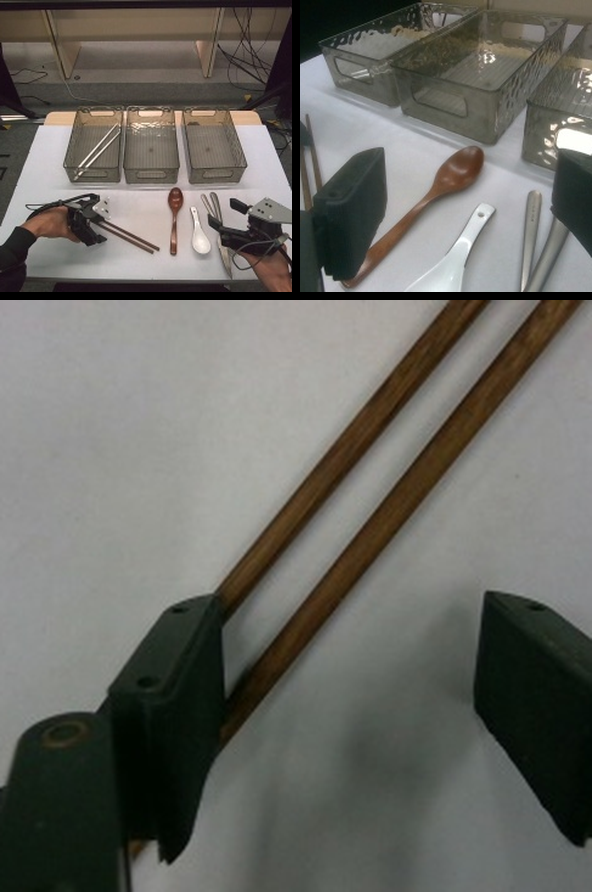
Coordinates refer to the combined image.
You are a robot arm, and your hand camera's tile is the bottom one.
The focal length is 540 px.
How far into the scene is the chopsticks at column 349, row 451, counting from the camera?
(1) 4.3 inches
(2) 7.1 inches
1
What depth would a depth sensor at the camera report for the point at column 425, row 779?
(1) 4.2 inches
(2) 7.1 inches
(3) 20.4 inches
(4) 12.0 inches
1
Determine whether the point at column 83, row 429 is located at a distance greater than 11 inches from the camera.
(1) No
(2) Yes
1
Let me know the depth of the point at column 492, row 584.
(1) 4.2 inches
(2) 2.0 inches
1
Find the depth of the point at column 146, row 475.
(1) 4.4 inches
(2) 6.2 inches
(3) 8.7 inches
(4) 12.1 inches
1
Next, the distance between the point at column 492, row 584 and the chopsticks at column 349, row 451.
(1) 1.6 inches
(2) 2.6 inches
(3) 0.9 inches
1
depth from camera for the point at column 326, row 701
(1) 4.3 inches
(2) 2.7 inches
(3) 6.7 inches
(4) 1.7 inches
1
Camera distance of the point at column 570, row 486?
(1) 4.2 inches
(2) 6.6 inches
1
